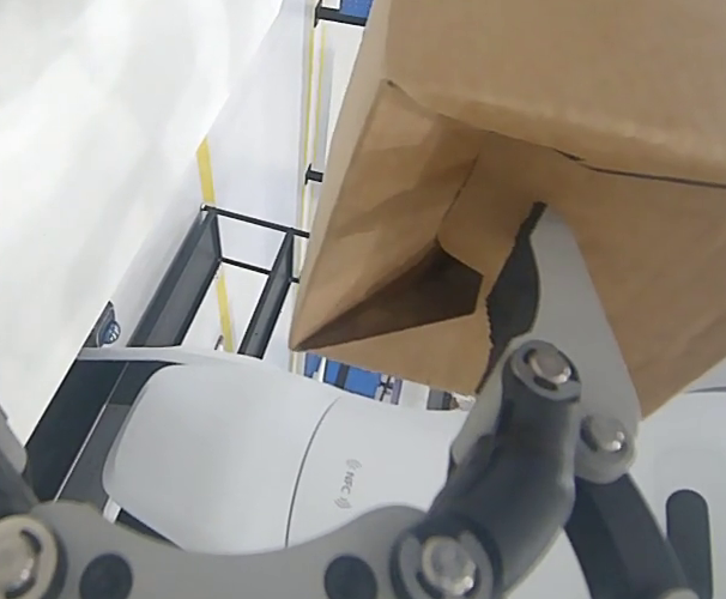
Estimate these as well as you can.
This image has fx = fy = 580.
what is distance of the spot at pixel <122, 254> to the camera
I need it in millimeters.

408 mm.

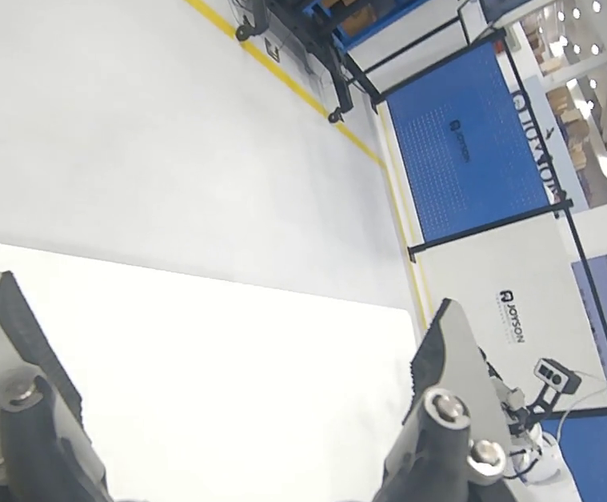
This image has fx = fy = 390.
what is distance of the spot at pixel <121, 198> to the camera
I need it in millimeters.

1065 mm.

